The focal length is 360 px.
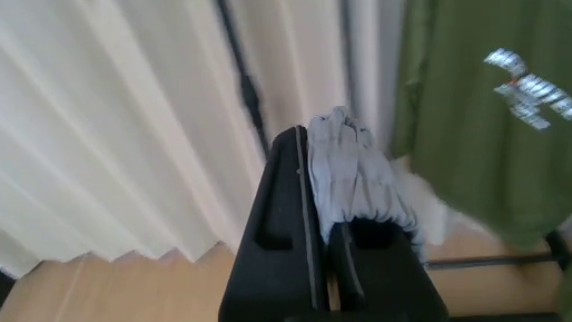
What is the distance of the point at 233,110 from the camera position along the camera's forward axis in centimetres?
90.1

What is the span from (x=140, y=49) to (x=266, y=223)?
0.729m

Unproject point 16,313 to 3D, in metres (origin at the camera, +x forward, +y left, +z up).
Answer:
(1.481, 1.114, -0.628)

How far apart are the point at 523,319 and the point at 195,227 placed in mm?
1070

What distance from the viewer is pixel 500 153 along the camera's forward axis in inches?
25.77

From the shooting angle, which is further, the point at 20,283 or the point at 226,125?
the point at 20,283

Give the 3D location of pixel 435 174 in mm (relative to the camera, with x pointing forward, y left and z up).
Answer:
(844, -341, -31)

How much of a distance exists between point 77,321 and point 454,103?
1.526 m

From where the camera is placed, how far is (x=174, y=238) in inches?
51.76

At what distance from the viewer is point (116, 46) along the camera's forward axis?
771mm

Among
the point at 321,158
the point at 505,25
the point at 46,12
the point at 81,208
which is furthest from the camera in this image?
the point at 81,208

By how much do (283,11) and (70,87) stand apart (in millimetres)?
523

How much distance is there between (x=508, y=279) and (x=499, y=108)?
75.8 cm

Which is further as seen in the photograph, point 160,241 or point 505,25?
point 160,241

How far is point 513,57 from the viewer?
21.07 inches

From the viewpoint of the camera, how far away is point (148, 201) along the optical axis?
1.139m

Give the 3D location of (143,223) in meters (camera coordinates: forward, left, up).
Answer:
(1.322, 0.526, -0.228)

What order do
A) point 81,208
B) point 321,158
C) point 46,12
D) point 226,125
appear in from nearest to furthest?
point 321,158 < point 46,12 < point 226,125 < point 81,208

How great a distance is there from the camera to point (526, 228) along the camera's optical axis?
723 mm

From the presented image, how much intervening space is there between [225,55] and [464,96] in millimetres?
461

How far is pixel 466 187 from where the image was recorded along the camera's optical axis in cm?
78.3

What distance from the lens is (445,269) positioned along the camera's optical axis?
117.9 centimetres

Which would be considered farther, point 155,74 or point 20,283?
point 20,283
